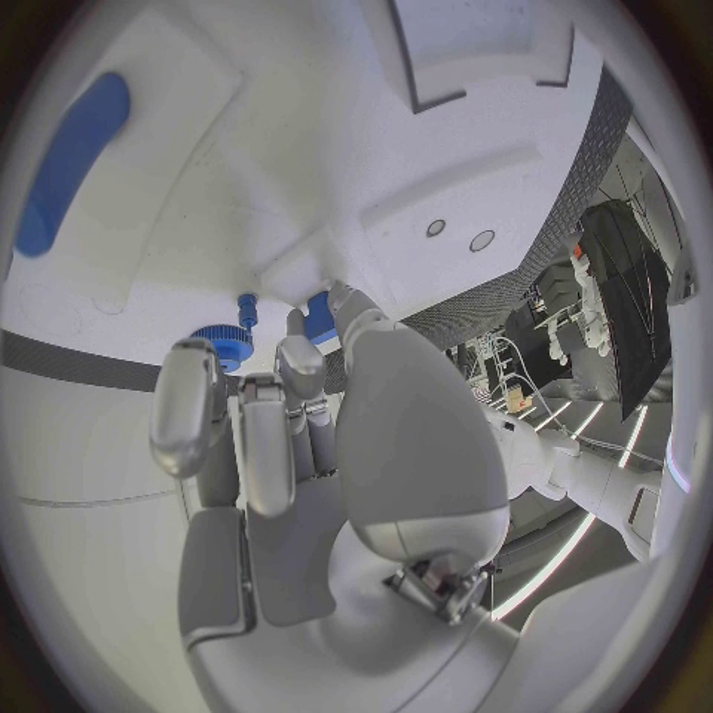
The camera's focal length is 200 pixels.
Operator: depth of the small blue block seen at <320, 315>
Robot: Roughly 13.7 centimetres
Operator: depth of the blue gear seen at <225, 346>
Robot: Roughly 15.6 centimetres
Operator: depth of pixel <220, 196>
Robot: Roughly 6.7 centimetres
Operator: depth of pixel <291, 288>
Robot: Roughly 13.0 centimetres
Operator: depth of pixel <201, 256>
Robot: Roughly 8.8 centimetres
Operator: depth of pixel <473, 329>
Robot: Roughly 44.1 centimetres
